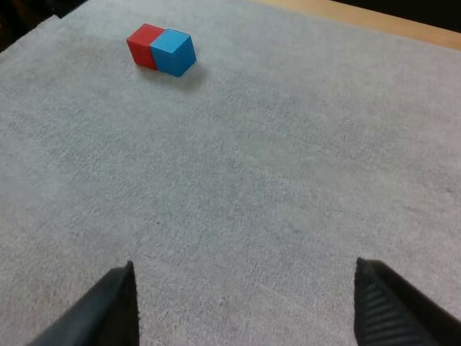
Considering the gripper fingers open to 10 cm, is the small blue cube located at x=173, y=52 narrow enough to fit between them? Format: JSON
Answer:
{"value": true}
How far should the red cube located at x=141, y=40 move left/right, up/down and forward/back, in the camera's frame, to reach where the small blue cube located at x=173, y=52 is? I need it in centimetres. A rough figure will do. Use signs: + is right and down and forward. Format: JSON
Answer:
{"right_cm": 4, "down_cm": 2, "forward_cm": -3}
